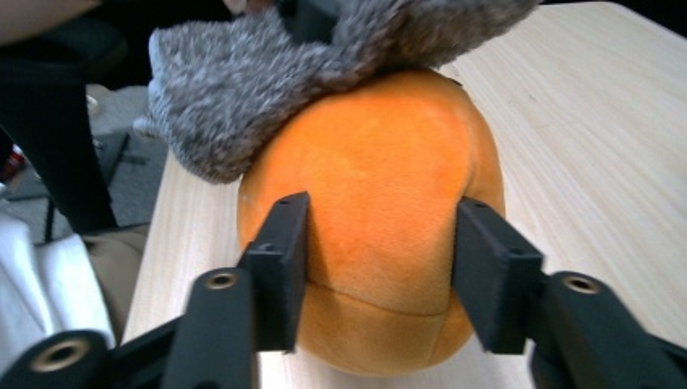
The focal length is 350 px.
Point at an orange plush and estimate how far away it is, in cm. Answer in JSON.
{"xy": [388, 149], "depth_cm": 9.1}
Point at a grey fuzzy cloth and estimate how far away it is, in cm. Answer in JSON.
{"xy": [237, 78], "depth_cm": 12.9}
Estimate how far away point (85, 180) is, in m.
0.436
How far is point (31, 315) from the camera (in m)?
0.255
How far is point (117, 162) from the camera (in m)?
1.270
